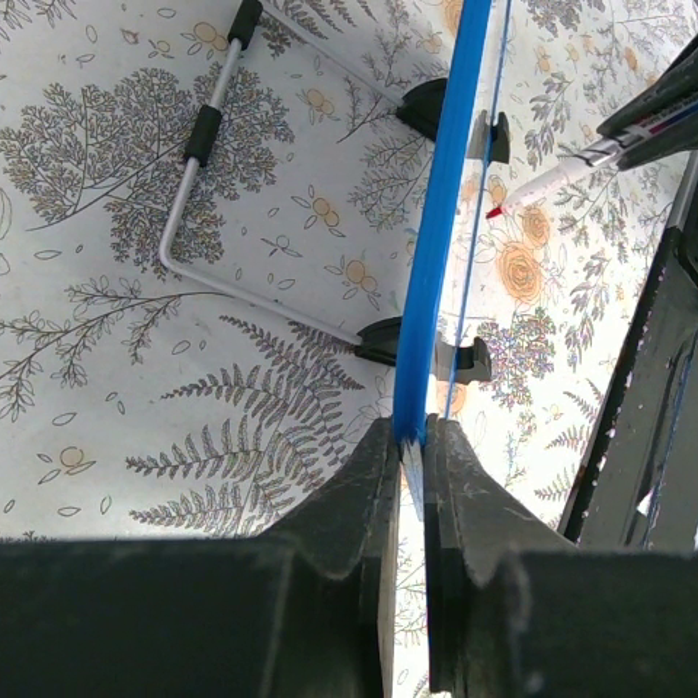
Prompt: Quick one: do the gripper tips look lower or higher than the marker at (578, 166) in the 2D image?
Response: Lower

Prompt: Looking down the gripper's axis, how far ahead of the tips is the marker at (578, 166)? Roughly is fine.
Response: 14 centimetres

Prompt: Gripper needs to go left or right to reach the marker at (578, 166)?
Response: Right

